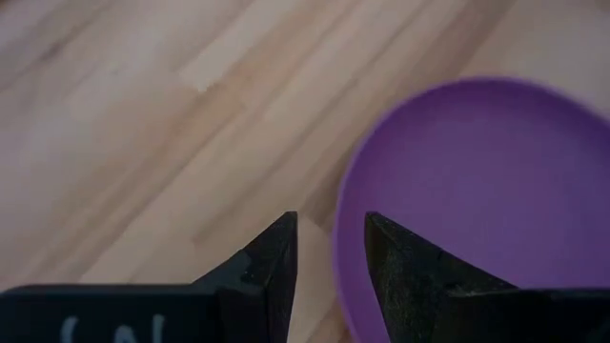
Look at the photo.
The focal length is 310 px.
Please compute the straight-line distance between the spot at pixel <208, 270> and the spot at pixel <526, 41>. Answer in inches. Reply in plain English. Between the spot at pixel <208, 270> and the spot at pixel <526, 41>, the distance is 10.6 inches.
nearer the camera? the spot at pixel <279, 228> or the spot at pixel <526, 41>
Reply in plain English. Of the spot at pixel <279, 228> and the spot at pixel <526, 41>, the camera is closer to the spot at pixel <279, 228>.
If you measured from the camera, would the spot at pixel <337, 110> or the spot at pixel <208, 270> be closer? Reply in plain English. Comparing how far the spot at pixel <337, 110> and the spot at pixel <208, 270> are from the camera, the nearer is the spot at pixel <208, 270>.
